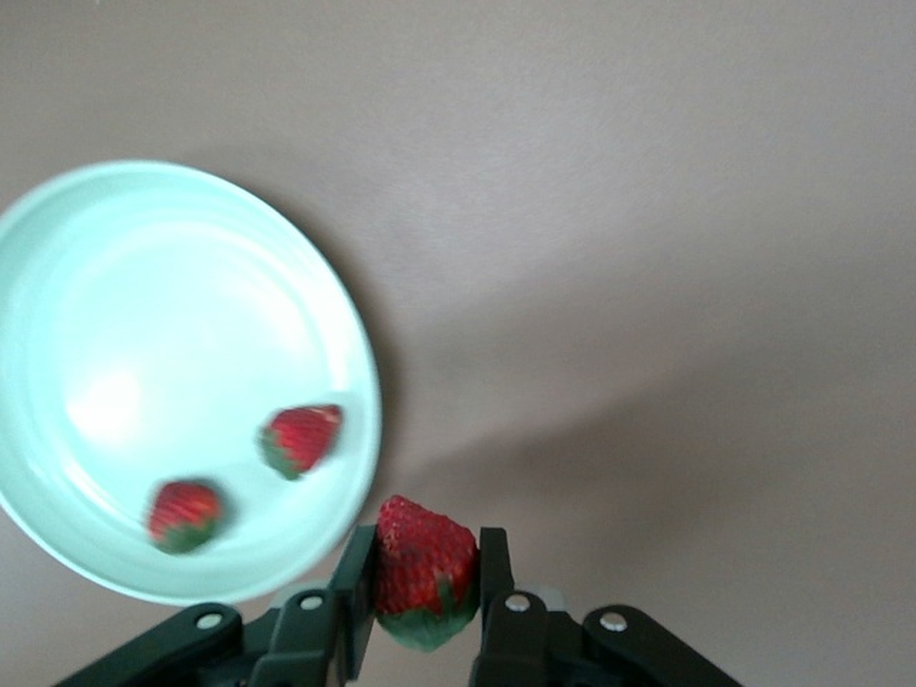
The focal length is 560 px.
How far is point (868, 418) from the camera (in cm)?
23.1
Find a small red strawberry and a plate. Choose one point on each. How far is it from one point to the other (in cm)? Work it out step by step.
Small red strawberry: at (186, 514), depth ~ 24.6 cm
Plate: at (173, 314), depth ~ 25.6 cm
Offset in the image plane ~ 9.1 cm
Depth offset = 25.6 - 24.6 = 1.0 cm
Distance = sqrt(offset in the image plane**2 + depth offset**2) = sqrt(9.1**2 + 1.0**2) = 9.2 cm
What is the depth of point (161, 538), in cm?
24.4
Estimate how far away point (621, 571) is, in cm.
25.4
